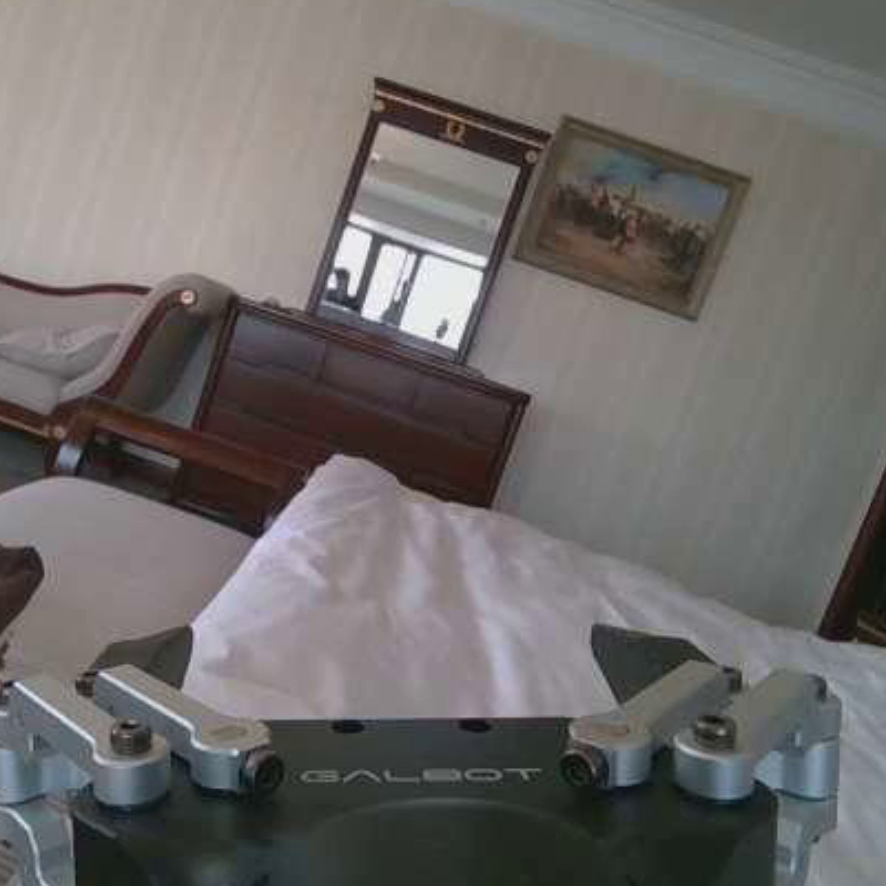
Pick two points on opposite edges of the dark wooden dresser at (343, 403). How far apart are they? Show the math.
Physical span ~ 111.3 cm
Opposite edges: (214, 359), (505, 459)
Span in pixels = sqrt((505 - 214)**2 + (459 - 359)**2) = 308 px
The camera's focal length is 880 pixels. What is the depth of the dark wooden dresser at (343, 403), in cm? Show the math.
Distance from the camera = focal length * physical span / span in pixels = 880 * 111.3 / 308 = 318.0 cm
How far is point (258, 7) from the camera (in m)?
3.493
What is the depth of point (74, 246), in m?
3.623
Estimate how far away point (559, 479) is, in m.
3.644
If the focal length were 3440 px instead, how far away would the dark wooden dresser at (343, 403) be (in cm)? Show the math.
Distance from the camera = focal length * physical span / span in pixels = 3440 * 111.3 / 308 = 1243.1 cm
